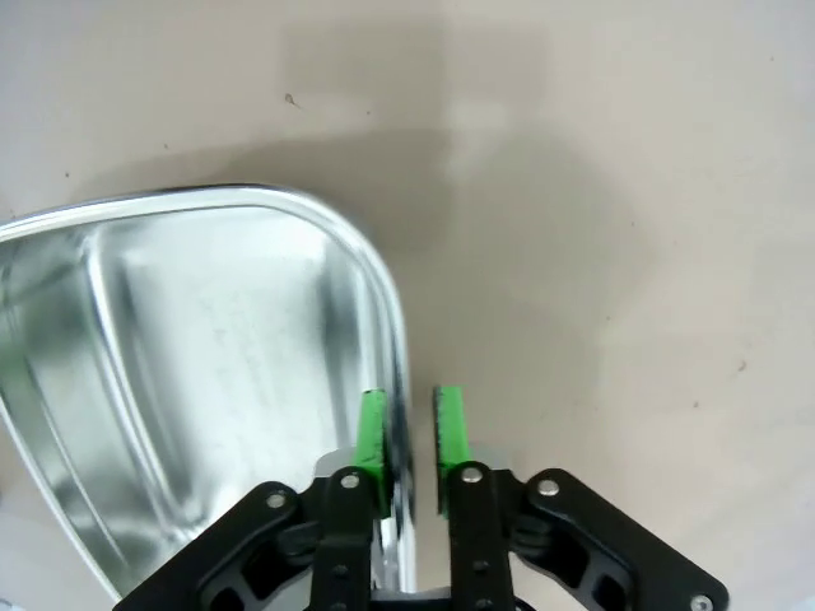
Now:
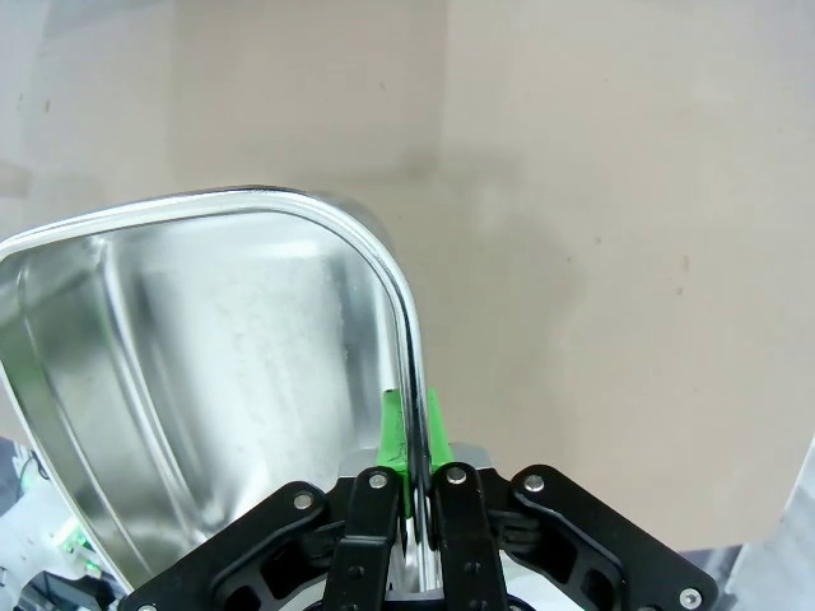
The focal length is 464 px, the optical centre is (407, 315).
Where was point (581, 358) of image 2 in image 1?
[687, 519]
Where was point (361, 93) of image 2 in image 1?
[241, 118]
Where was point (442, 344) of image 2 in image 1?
hidden
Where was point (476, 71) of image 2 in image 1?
[527, 29]
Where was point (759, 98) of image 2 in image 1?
out of view
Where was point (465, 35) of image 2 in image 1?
out of view
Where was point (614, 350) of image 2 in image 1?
[732, 498]
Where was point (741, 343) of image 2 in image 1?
out of view
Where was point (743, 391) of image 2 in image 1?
out of view
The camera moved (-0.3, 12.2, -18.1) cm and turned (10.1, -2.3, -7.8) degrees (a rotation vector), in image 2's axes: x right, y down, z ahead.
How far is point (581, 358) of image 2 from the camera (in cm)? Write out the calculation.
Same point in image 1: (687, 519)
Lens distortion: too large to triangulate
Depth ≈ 34.4 cm
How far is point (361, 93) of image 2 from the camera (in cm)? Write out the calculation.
Same point in image 1: (241, 118)
Lens distortion: too large to triangulate
Depth ≈ 31.3 cm
